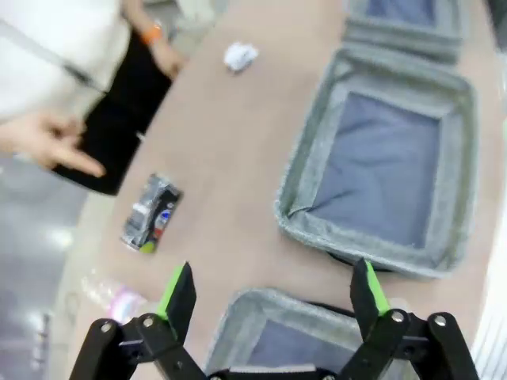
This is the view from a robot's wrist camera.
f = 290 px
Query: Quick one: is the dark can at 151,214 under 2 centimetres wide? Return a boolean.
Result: False
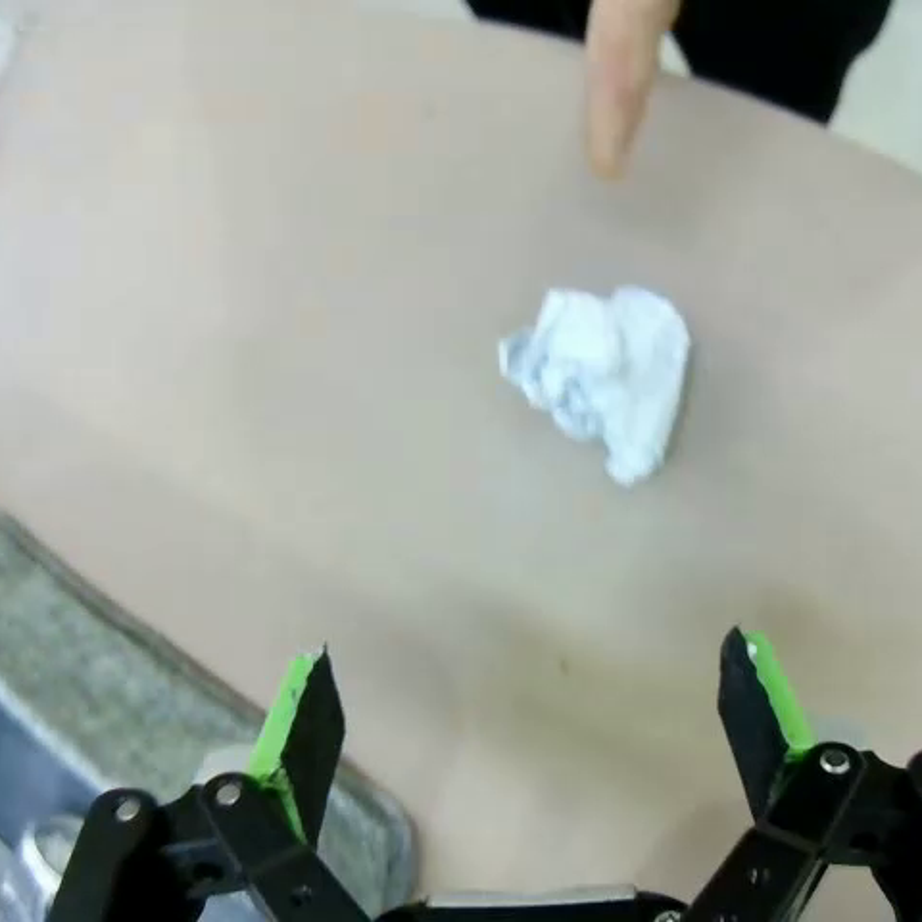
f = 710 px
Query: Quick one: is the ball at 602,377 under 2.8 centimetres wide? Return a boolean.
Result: False
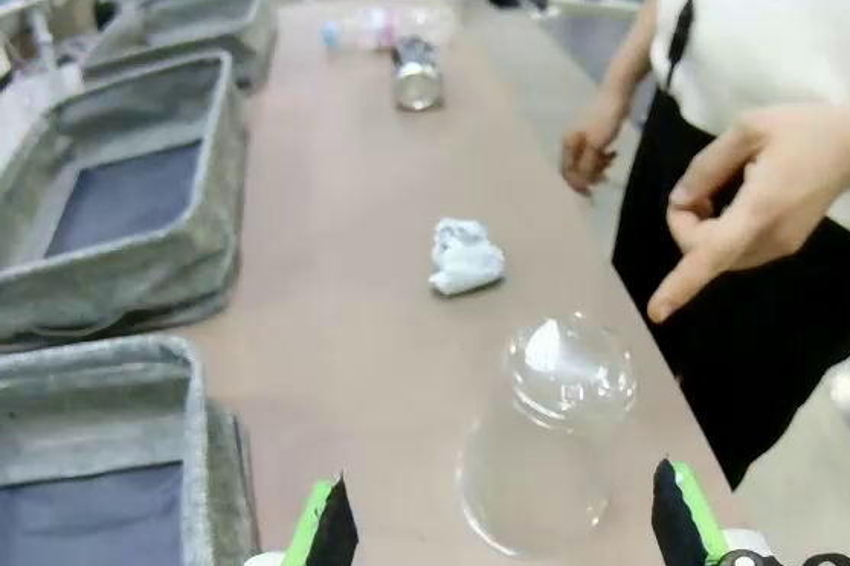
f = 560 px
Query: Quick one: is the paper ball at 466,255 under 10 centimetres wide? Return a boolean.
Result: True
